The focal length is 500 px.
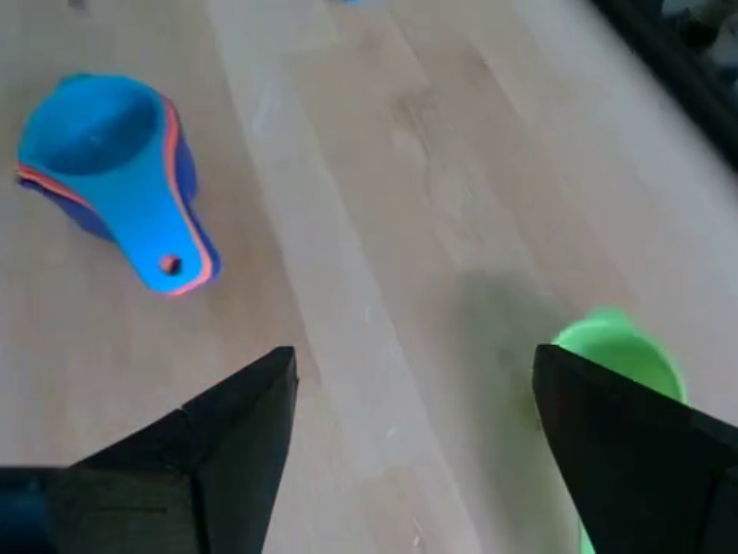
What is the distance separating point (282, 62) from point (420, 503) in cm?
31.0

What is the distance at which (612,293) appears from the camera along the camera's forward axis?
28.4 centimetres

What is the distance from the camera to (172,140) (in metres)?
0.255

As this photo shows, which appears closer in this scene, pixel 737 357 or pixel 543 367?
pixel 543 367

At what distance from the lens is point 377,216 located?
0.306m

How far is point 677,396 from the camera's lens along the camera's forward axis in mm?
229

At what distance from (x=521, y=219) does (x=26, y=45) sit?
0.384 m

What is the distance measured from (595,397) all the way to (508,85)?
0.325 m

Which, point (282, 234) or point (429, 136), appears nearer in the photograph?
point (282, 234)

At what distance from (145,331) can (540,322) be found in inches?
8.54

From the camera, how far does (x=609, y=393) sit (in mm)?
79

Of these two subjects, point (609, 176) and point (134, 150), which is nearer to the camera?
point (134, 150)

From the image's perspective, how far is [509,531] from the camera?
8.97 inches

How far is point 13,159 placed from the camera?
322 mm

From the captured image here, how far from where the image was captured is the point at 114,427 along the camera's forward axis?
24.6 cm

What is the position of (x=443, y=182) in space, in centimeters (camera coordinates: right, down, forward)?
(4.7, -6.0, 31.8)

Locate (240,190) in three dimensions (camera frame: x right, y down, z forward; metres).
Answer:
(-0.081, -0.055, 0.313)
